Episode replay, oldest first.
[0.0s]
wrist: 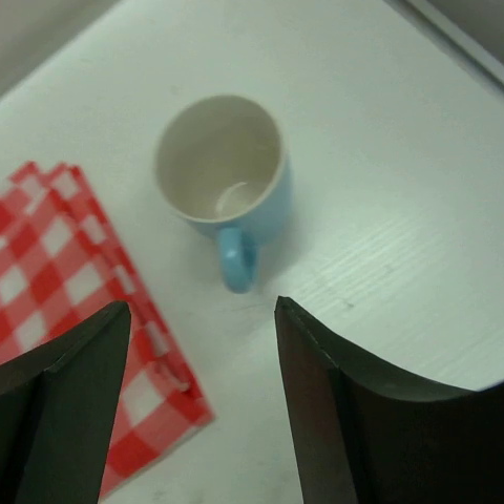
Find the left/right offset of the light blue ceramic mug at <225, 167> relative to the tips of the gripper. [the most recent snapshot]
13mm right
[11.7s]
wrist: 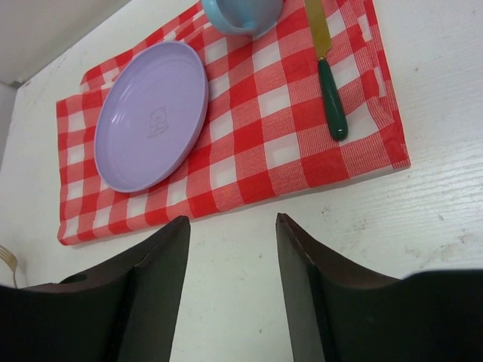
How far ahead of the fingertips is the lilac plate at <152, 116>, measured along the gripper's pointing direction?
237mm
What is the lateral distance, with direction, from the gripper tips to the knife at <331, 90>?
80mm right
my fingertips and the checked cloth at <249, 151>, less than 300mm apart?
yep
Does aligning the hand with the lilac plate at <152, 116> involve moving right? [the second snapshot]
nope
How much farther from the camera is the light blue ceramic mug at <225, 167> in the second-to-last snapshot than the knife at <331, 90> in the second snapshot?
65mm
